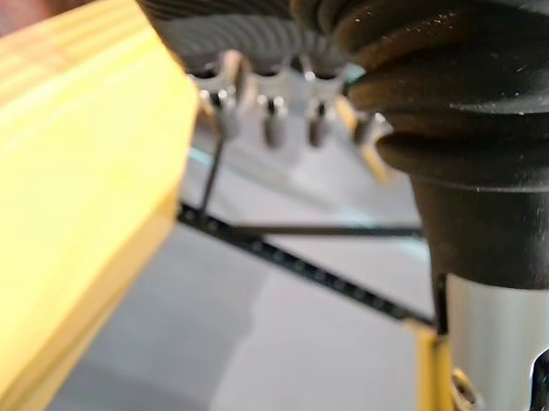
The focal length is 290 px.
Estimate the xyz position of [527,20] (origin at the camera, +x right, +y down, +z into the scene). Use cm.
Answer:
(3.8, -2.8, 4.3)

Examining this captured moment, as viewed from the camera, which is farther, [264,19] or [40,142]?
[40,142]

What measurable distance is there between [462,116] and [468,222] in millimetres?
24

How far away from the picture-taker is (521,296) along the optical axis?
0.199 ft

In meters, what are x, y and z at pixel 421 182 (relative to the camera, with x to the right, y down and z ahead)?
(0.034, -0.005, 0.067)

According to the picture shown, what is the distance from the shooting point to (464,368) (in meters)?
0.068

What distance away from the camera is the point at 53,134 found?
0.564ft

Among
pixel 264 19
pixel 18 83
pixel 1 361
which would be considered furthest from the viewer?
pixel 1 361

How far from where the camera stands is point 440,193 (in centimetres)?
6.5

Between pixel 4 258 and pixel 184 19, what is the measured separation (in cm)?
19.1

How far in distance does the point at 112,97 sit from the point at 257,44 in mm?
164

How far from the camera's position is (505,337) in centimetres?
6.3

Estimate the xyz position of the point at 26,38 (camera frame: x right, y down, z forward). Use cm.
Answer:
(-16.2, -11.0, 19.6)

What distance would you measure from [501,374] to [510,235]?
3.1cm

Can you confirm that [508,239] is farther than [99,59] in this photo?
No

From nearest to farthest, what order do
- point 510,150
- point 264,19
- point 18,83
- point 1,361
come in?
point 510,150 → point 264,19 → point 18,83 → point 1,361

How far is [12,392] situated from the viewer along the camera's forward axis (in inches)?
11.43

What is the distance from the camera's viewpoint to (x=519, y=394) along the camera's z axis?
63 mm

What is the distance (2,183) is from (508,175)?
0.206 m

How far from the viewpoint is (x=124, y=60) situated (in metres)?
0.208

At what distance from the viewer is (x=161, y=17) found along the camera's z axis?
8.1 centimetres

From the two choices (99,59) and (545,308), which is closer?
(545,308)
